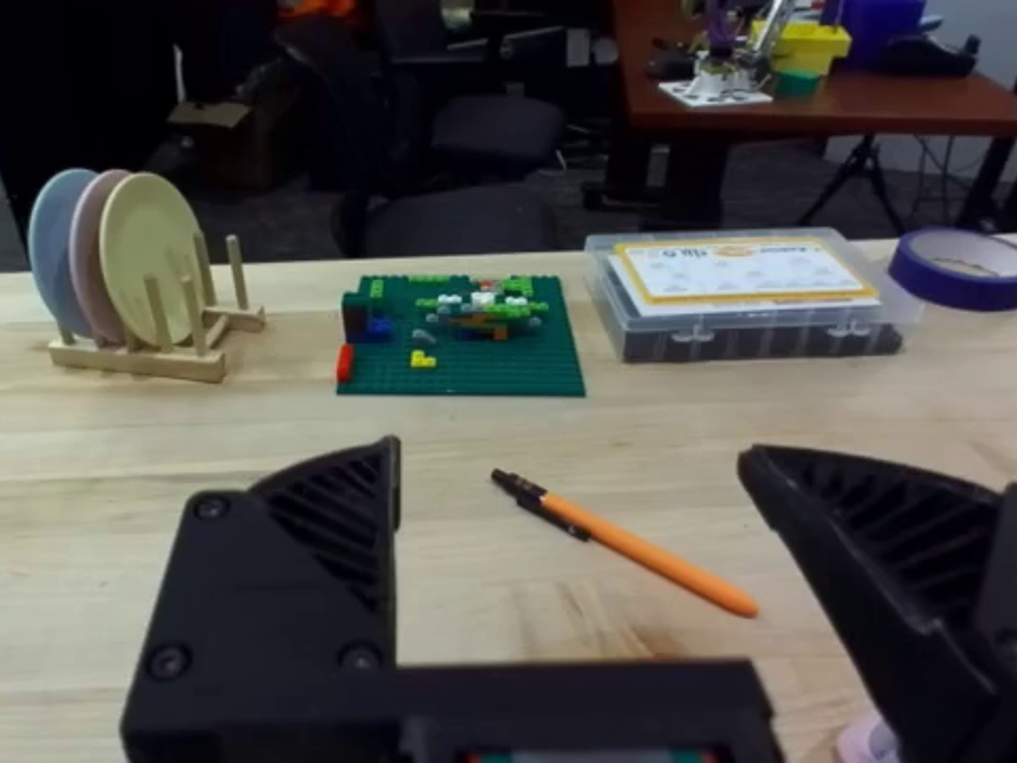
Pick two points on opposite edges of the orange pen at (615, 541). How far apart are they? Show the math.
Real span ≈ 13.8 cm
Edges: (494, 480), (757, 612)
Apparent span = √((757 - 494)² + (612 - 480)²) = 294 px
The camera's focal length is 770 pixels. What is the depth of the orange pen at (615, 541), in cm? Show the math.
Depth = focal length · real span / apparent span = 770 · 13.8 / 294 = 36.1 cm
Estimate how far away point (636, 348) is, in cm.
49.3
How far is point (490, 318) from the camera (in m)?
0.52
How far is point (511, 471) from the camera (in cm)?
42.3
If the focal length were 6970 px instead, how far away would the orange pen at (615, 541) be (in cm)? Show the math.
Depth = focal length · real span / apparent span = 6970 · 13.8 / 294 = 327.2 cm
